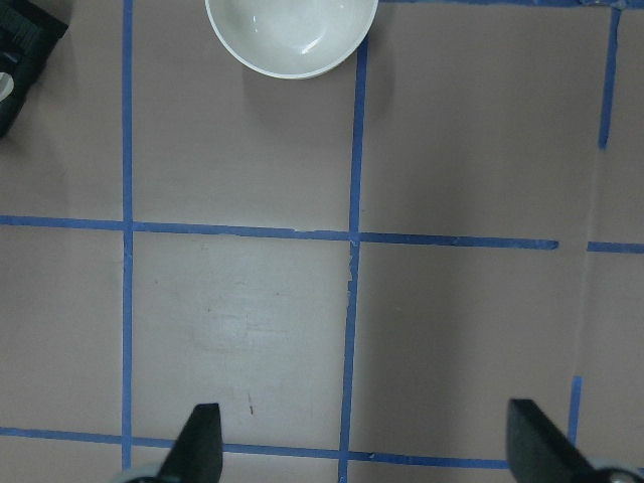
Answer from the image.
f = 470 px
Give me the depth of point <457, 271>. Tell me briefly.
The distance from the camera to point <457, 271> is 48.7 centimeters.
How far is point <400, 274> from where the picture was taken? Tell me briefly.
In camera coordinates, point <400, 274> has a depth of 49.0 centimeters.
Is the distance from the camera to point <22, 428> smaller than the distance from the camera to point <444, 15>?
Nope.
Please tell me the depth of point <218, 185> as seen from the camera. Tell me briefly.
Point <218, 185> is at a depth of 48.6 centimeters.
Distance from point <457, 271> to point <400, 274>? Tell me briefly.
The actual distance between point <400, 274> and point <457, 271> is close to 5.8 centimeters.
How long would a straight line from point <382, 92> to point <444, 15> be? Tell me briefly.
distance from point <382, 92> to point <444, 15> is roughly 9.2 centimeters
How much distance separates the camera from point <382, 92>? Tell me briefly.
Point <382, 92> is at a depth of 46.6 centimeters.
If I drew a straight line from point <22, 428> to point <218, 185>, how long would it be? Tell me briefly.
As the crow flies, point <22, 428> to point <218, 185> is 35.9 centimeters.
